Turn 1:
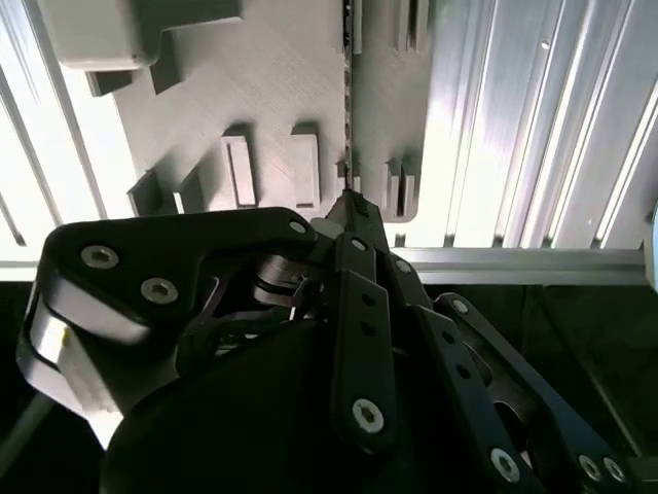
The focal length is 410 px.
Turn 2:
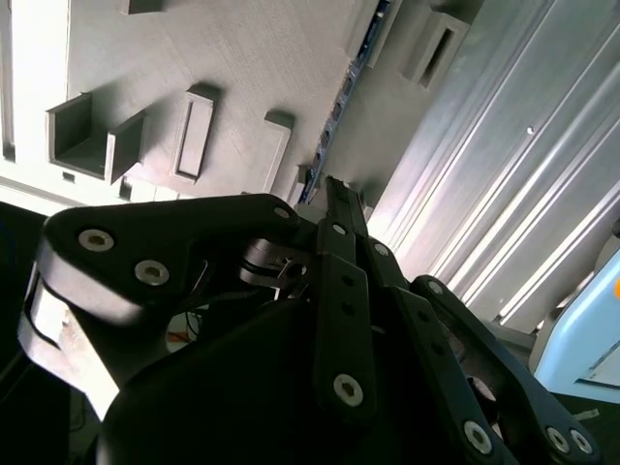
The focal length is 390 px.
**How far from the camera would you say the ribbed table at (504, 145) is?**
approximately 247 millimetres

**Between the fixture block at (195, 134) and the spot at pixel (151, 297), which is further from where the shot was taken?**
the fixture block at (195, 134)

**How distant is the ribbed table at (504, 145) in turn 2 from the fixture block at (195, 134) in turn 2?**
approximately 196 millimetres

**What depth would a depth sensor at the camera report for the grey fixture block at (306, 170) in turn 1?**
approximately 283 millimetres

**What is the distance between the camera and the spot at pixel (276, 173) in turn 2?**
approximately 246 millimetres

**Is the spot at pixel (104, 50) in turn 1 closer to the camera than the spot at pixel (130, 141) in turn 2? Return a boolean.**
true

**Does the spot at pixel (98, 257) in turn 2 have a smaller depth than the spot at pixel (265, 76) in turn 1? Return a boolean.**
true

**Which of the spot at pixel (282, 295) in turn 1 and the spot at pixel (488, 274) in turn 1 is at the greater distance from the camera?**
the spot at pixel (488, 274) in turn 1

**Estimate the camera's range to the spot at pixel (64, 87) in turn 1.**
approximately 274 millimetres

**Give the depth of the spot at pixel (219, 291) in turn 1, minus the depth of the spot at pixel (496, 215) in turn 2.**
-171 millimetres

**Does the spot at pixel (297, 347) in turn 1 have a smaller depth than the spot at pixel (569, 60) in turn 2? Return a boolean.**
true

